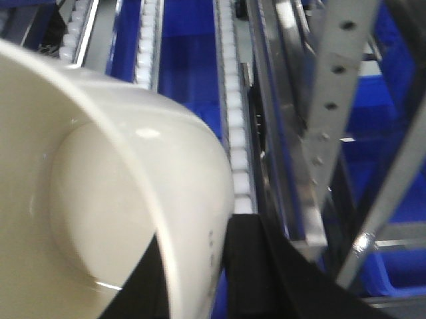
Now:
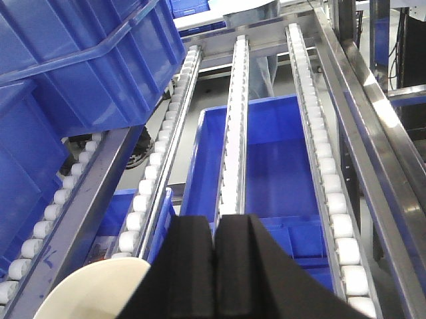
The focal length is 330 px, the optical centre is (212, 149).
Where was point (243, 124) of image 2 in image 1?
[159, 10]
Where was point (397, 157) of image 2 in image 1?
[283, 45]
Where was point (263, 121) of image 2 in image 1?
[184, 12]
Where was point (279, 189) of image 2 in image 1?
[197, 80]
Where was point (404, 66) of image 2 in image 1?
out of view
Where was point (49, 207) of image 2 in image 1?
out of view
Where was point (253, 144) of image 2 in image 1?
[174, 37]
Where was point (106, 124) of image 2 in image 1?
[13, 0]
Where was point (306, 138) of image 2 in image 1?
[215, 27]
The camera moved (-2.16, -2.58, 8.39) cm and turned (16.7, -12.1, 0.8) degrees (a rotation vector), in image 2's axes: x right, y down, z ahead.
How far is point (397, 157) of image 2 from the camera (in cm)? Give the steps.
In image 1: (283, 45)
Lens distortion: small
With the camera's turn undone = (283, 45) rotated by (-16.7, 12.1, -0.8) degrees = (355, 140)
Shift in x = 355 - 397 = -42 px
Pixels from centre = 355 - 212 = 143 px
Depth = (focal length * move right - pixels from centre * move ahead) / shift = (330 * (-2.16) - 143 * 8.39) / (-42) = (-712.8 - 1199.77) / (-42) = -1912.57 / (-42) = 45.5 cm
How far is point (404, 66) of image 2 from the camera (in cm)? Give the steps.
In image 1: out of view, so can't triangulate
Depth by eye: about 134.7 cm
